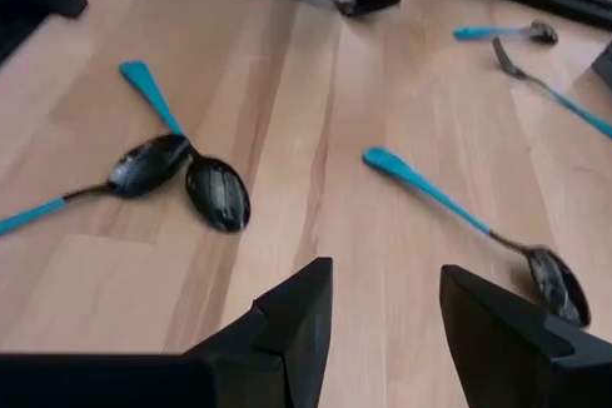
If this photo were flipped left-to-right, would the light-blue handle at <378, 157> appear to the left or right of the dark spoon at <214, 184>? left
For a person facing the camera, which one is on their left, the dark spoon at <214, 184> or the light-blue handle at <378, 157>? the light-blue handle
